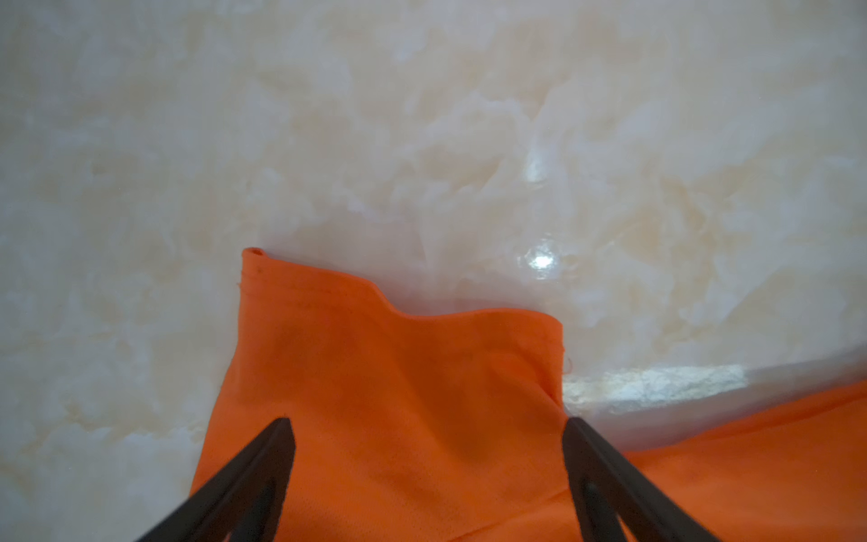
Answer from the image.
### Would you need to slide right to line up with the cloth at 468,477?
yes

